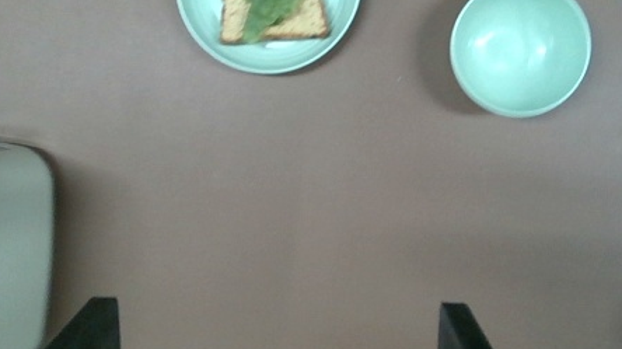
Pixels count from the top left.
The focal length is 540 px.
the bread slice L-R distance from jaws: Right: 0.1 inches
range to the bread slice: 22.6 inches
